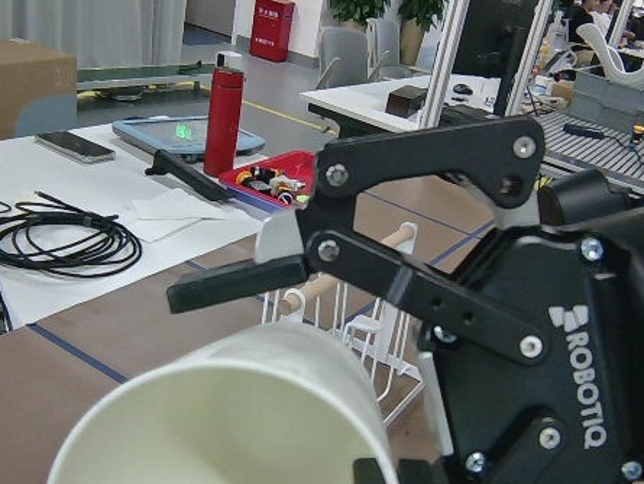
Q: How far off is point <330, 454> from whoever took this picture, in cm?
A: 20.6 cm
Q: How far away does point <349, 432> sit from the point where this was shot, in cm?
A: 20.4 cm
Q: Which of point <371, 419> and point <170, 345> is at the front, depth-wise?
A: point <371, 419>
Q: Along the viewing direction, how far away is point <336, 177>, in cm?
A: 17.1 cm
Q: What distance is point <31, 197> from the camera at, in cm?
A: 117.9 cm
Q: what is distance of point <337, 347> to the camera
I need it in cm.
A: 21.0 cm
